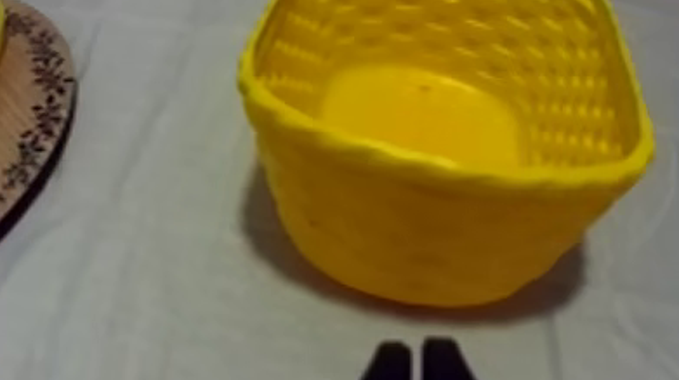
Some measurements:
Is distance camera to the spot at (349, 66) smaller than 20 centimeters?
No.
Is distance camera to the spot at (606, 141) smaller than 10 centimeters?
No.
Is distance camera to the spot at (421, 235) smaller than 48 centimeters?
Yes.
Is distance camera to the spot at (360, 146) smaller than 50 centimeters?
Yes.
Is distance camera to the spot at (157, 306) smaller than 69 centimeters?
Yes.
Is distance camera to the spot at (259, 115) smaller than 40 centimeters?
Yes.
